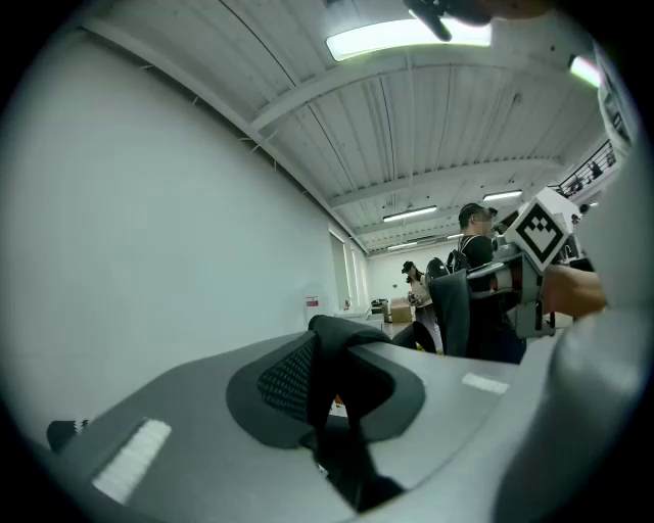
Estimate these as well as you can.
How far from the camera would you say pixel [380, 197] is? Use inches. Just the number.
117.3
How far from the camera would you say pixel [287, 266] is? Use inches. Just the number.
64.5
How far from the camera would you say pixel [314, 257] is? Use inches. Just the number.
89.3
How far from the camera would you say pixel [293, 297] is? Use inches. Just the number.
63.6
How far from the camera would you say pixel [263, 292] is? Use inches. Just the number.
49.0
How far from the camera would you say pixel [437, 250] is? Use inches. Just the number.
198.2
